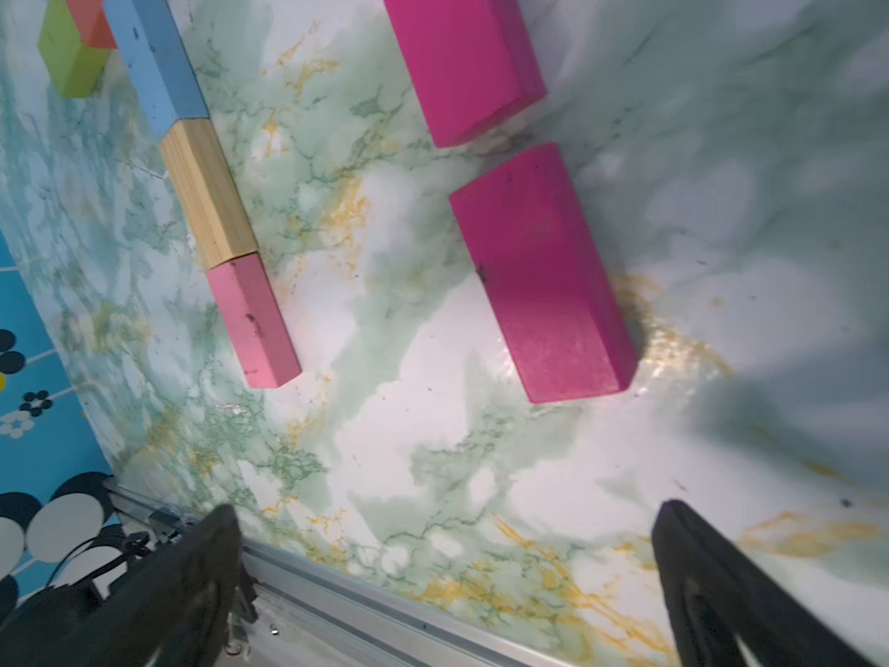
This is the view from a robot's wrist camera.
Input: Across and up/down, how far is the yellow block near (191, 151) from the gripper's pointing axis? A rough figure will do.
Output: 11 cm left / 5 cm up
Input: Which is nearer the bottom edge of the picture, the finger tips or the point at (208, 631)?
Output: the point at (208, 631)
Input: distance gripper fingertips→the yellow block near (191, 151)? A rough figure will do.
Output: approximately 18 cm
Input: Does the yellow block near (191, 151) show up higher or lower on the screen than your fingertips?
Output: higher
